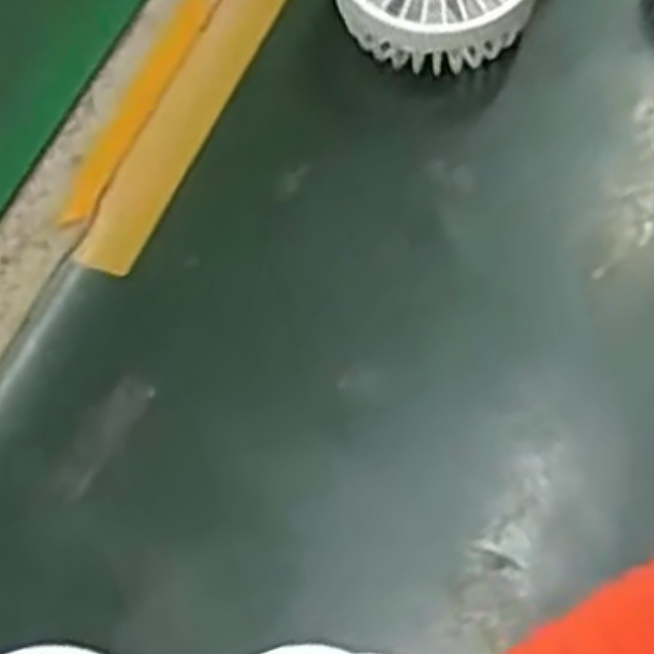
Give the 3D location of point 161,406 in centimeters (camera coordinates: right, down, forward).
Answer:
(-6.6, 3.2, 45.7)

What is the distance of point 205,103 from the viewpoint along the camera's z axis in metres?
0.501

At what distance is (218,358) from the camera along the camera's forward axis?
1.509 feet

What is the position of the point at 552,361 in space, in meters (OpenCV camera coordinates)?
(0.092, 0.014, 0.452)

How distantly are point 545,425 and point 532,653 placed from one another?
0.153 meters

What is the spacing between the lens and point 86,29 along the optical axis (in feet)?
1.809

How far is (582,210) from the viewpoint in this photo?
1.565 ft

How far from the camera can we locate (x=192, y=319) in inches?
18.29

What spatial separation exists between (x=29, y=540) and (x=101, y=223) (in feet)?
0.437

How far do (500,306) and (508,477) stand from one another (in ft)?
0.242

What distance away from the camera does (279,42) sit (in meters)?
0.504

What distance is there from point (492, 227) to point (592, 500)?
123 millimetres

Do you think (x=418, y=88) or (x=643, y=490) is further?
(x=418, y=88)

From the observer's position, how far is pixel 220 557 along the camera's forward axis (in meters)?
0.436

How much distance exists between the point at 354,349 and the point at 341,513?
67mm

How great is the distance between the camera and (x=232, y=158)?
19.21 inches

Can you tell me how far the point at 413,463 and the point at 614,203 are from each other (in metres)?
0.144

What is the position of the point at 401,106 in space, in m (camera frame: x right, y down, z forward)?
(0.033, -0.096, 0.493)

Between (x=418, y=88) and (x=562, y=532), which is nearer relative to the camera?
(x=562, y=532)

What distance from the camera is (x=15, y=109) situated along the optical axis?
1.783ft

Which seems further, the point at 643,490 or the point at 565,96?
the point at 565,96
